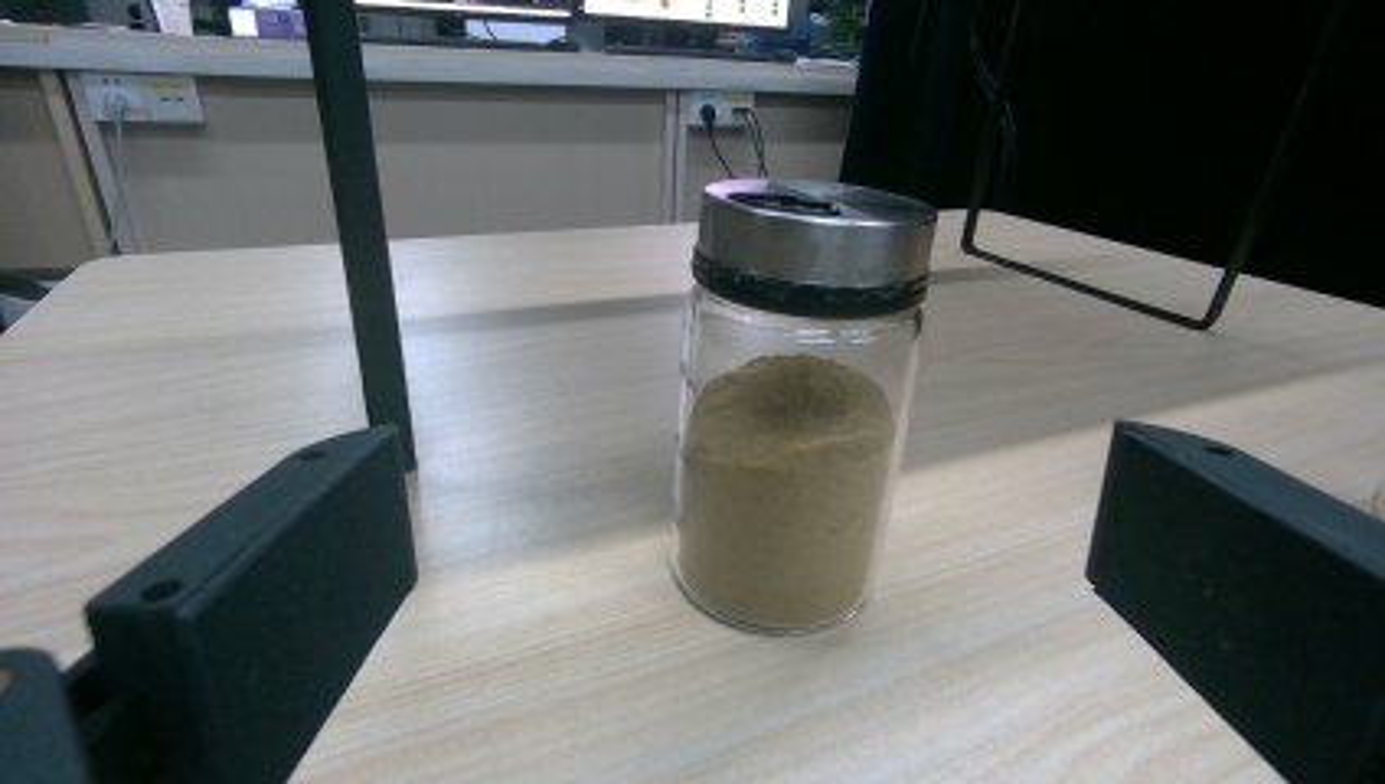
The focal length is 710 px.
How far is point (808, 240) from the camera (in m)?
0.16
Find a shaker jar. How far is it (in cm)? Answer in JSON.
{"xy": [811, 256], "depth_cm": 16.1}
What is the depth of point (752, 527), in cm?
18.7
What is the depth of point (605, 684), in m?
0.18
